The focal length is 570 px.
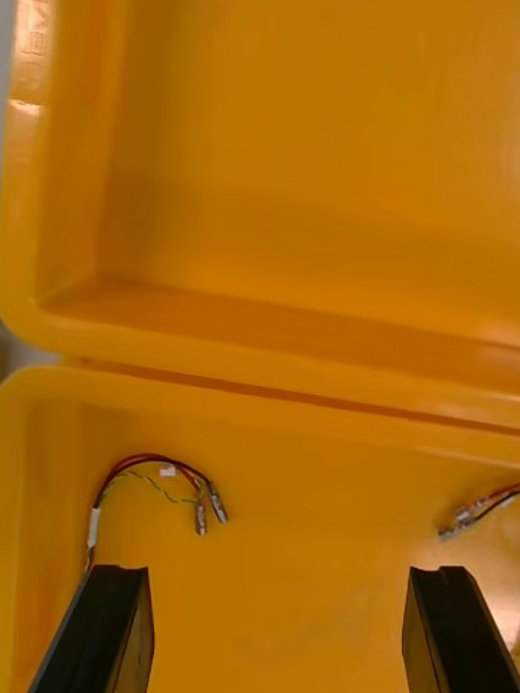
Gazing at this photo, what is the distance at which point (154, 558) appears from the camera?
12.83 inches

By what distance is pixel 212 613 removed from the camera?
336mm

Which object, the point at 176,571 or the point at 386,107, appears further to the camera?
the point at 176,571

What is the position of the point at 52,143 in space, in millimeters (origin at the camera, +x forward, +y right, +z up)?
(210, -77, 76)

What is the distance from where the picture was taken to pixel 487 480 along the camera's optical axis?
0.31 meters

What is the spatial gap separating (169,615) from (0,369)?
168 mm

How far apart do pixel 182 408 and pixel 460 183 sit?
6.58 inches

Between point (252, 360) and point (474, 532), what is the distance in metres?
0.18

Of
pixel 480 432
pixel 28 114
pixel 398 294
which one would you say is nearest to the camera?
pixel 28 114

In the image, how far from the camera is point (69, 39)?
20.5 cm

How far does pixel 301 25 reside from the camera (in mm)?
247

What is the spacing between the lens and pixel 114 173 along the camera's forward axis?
0.27 metres

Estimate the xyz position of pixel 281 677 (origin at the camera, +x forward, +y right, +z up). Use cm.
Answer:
(34.7, 1.3, -19.6)

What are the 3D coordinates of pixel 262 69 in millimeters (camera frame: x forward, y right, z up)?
(253, 1, 127)

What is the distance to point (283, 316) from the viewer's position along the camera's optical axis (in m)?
0.28

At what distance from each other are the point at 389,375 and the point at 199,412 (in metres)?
0.08

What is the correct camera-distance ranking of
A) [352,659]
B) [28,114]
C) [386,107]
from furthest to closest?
[352,659] → [386,107] → [28,114]

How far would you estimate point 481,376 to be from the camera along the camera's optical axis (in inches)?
9.55

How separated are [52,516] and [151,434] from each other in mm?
61

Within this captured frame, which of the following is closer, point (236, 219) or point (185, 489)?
point (236, 219)

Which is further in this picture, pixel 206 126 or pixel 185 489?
pixel 185 489

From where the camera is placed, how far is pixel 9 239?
0.700 feet

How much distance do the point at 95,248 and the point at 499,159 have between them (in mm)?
198
